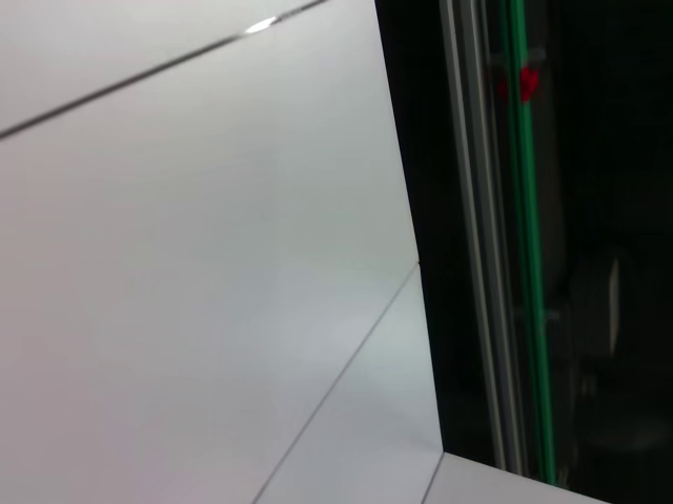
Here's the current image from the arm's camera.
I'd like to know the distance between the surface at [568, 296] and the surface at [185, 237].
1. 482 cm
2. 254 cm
2.
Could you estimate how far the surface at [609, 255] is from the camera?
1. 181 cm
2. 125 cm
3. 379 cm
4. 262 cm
4.
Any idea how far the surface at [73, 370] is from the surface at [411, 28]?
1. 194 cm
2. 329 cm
1.
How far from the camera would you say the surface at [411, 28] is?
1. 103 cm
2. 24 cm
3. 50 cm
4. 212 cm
4.
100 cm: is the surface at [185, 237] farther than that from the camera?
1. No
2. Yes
1.
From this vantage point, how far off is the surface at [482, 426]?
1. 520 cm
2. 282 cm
2.
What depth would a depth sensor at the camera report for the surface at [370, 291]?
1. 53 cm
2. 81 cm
2.
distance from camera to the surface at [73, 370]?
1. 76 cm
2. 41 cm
2.
